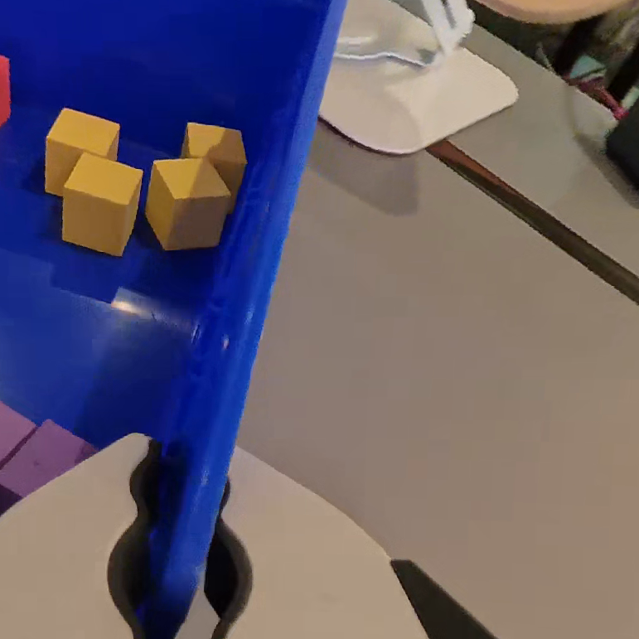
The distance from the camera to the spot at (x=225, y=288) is 19.8 cm.
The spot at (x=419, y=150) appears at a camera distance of 42.9 cm.
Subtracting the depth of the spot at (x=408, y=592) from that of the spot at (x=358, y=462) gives 16.0 cm.
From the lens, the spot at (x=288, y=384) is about 26.5 cm away.
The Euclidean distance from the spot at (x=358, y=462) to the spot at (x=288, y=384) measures 4.1 cm.
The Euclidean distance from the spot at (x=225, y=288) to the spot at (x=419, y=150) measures 25.6 cm.
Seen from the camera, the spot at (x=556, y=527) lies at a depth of 25.8 cm.
